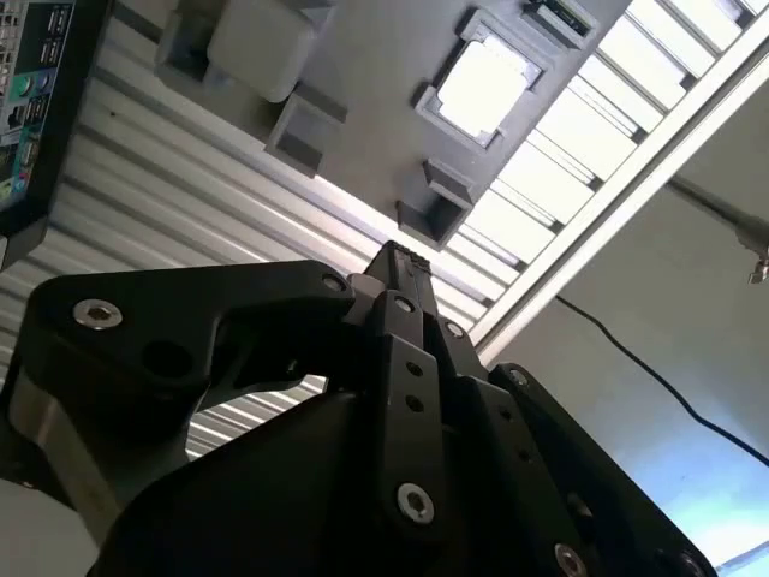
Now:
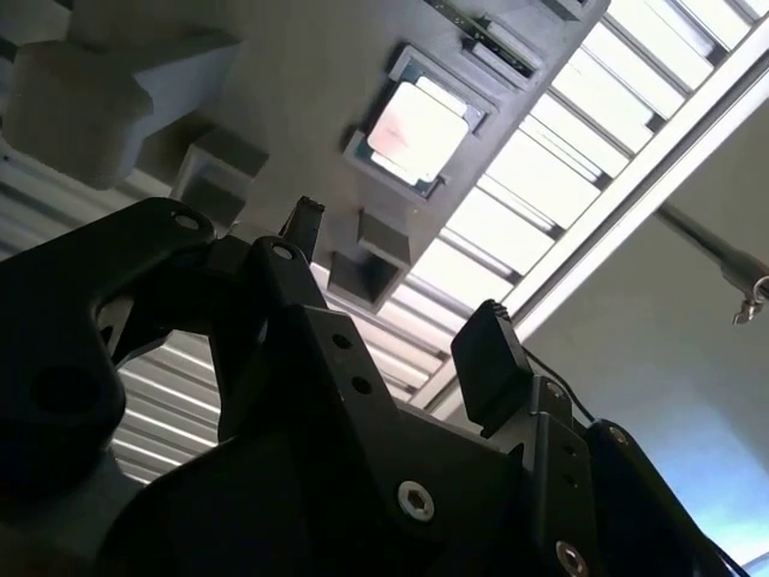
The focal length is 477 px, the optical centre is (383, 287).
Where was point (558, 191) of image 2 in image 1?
[599, 145]
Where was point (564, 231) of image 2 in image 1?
[602, 183]
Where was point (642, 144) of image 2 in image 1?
[675, 102]
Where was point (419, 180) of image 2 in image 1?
[481, 132]
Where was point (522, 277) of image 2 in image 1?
[563, 226]
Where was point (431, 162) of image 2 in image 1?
[491, 116]
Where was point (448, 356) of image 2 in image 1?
[493, 304]
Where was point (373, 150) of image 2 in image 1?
[442, 104]
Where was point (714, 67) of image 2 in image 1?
[742, 30]
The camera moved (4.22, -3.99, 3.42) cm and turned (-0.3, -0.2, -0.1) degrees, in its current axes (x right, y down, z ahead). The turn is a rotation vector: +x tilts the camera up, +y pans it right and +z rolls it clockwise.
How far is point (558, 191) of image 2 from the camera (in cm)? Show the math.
Match in image 1: (599, 145)
Lens distortion: small
Corrected for the turn = (599, 145) rotated by (0.3, 0.2, 0.1) degrees = (602, 142)
Parallax in y = 142 - 191 = -49 px
Pixels from centre = 142 - 287 = -145 px
Depth = (focal length * move down - pixels from centre * move ahead) / parallax = (477 * (-3.99) - (-145) * 3.42) / (-49) = (-1903.23 - (-495.9)) / (-49) = -1407.33 / (-49) = 28.7 cm
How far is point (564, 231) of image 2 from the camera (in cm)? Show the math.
Match in image 1: (602, 183)
Lens distortion: small
Corrected for the turn = (602, 183) rotated by (0.3, 0.2, 0.1) degrees = (604, 181)
Parallax in y = 181 - 231 = -50 px
Pixels from centre = 181 - 287 = -106 px
Depth = (focal length * move down - pixels from centre * move ahead) / parallax = (477 * (-3.99) - (-106) * 3.42) / (-50) = (-1903.23 - (-362.52)) / (-50) = -1540.71 / (-50) = 30.8 cm
